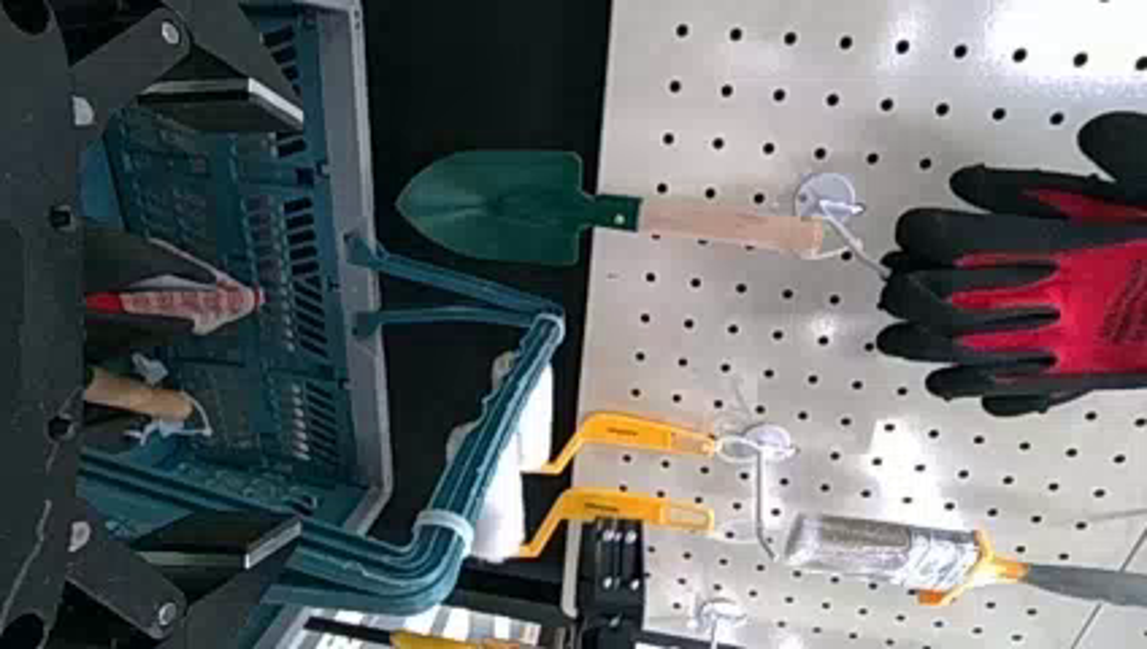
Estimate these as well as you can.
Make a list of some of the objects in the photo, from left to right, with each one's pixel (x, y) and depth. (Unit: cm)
blue plastic basket: [290, 390], 36.7 cm
green garden trowel: [504, 206], 30.4 cm
yellow paint roller frame: [577, 504], 35.7 cm
yellow paint roller frame: [628, 431], 42.1 cm
metal pegboard hook: [712, 615], 49.1 cm
white pegboard: [729, 101], 33.1 cm
metal pegboard hook: [761, 444], 41.3 cm
metal pegboard hook: [831, 198], 34.1 cm
red black glove: [1037, 301], 24.5 cm

